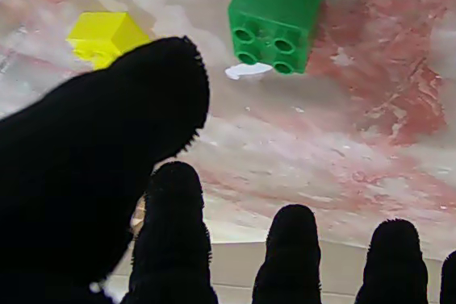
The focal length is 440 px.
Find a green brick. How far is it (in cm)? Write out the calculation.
Position in the image: (274, 7)
Opposite edges: (228, 15), (313, 35)
Size in pixels = √((313 - 228)² + (35 - 15)²) = 87 px
Real size ≈ 3.4 cm
Depth = focal length × real size / size in pixels = 440 × 3.4 / 87 = 17.2 cm
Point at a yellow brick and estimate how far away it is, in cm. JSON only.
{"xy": [106, 35], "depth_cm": 21.6}
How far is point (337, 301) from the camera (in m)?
0.482
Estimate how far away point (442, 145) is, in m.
0.243
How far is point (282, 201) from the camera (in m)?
0.430
